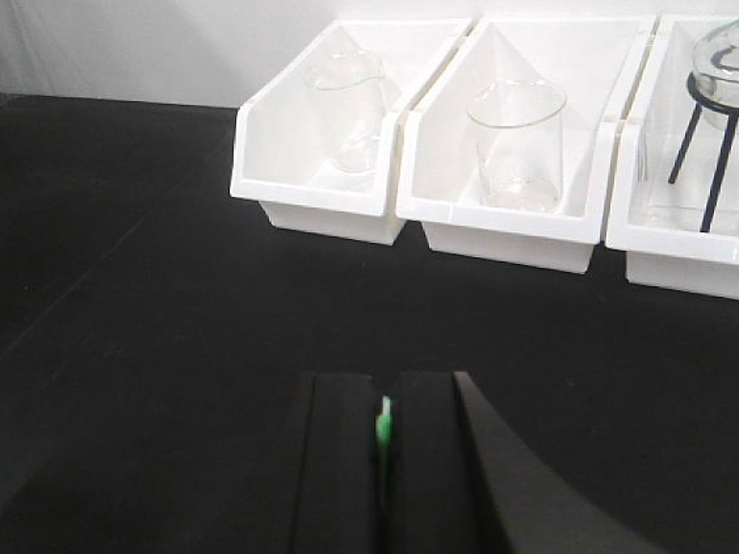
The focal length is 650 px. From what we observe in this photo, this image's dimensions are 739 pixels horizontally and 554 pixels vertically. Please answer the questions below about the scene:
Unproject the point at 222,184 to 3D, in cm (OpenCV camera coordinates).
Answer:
(-15.5, -9.8, 68.6)

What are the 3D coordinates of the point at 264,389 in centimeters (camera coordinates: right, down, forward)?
(-7.4, 8.0, 46.7)

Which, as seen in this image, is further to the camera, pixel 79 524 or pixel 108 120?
pixel 108 120

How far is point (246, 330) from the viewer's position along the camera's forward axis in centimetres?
51.4

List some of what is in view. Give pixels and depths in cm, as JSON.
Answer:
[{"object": "green spoon", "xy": [383, 432], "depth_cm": 10.4}]

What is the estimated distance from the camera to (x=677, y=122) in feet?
1.778

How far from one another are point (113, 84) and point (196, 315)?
1.648 ft

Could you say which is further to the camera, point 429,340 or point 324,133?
point 324,133

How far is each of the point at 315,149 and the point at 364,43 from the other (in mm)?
124

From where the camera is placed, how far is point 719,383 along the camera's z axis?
397 millimetres

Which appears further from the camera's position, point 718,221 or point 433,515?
point 718,221

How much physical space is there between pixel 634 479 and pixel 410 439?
1.029 ft

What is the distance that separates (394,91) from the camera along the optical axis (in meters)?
0.654

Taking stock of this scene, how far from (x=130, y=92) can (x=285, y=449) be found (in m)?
0.893

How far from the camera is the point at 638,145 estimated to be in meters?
0.419

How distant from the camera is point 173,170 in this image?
72.7 centimetres

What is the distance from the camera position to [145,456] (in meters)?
0.446

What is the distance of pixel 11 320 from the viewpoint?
0.585 meters
